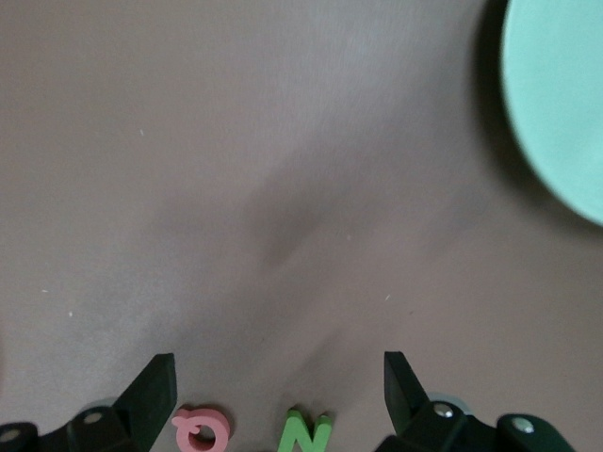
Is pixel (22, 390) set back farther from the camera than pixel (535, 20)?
yes
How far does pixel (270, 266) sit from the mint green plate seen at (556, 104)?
0.190 metres
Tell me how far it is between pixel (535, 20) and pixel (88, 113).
0.254 metres
